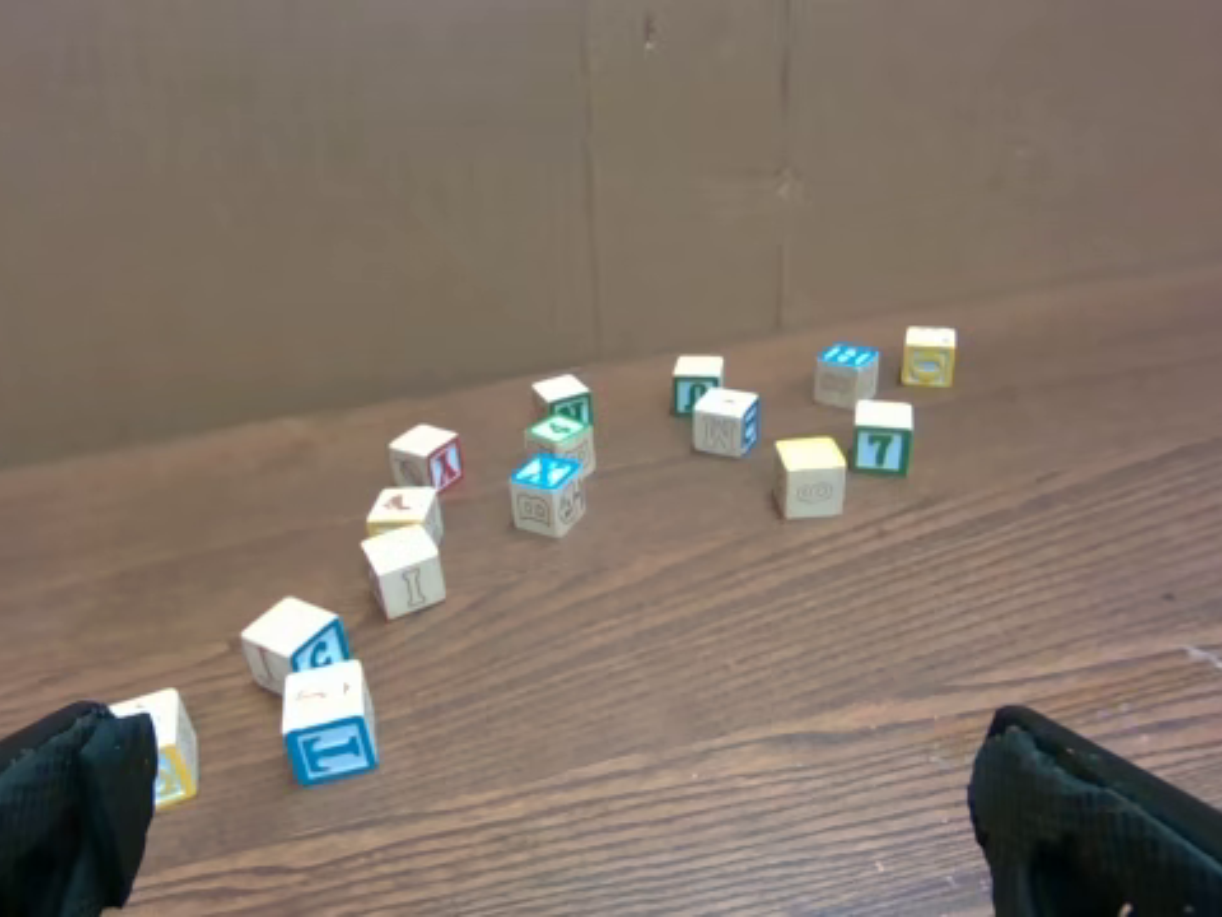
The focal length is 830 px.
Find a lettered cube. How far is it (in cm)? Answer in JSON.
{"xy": [332, 747], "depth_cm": 30.5}
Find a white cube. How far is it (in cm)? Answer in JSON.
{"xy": [406, 561], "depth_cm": 38.4}
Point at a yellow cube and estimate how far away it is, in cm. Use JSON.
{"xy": [930, 342], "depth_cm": 54.0}
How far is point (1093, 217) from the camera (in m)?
0.67
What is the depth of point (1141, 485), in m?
0.42
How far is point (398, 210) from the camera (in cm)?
58.0
